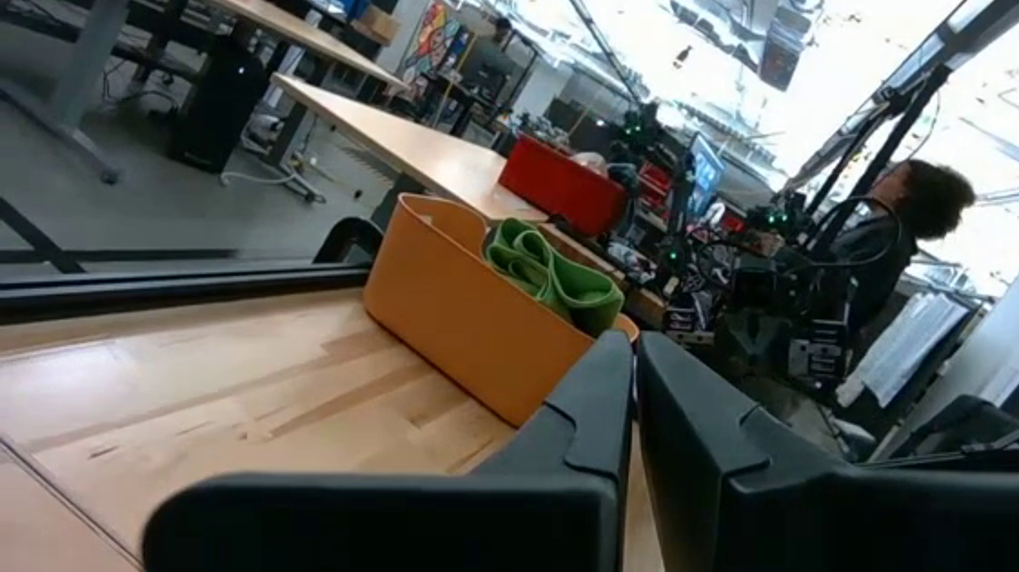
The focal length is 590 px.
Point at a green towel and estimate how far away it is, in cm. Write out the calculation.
Pixel: (583, 296)
Edges: (538, 300), (565, 260)
Apparent span = sqrt((565 - 538)^2 + (300 - 260)^2) = 48 px
True span ≈ 4.5 cm
Depth = focal length * true span / apparent span = 590 * 4.5 / 48 = 55.3 cm
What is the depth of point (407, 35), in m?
4.749
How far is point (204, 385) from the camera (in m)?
0.375
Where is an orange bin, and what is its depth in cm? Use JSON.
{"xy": [465, 318], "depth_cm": 55.4}
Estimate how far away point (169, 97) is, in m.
3.481
